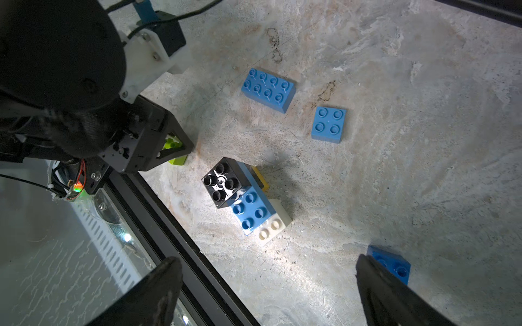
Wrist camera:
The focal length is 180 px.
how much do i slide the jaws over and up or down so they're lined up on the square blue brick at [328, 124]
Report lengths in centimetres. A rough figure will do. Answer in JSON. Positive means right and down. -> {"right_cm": 7, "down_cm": -3}
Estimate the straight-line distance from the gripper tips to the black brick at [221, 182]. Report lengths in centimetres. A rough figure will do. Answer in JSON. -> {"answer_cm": 9}
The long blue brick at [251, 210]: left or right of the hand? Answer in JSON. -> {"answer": "left"}
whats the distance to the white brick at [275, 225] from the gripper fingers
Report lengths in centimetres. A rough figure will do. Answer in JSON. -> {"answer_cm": 10}
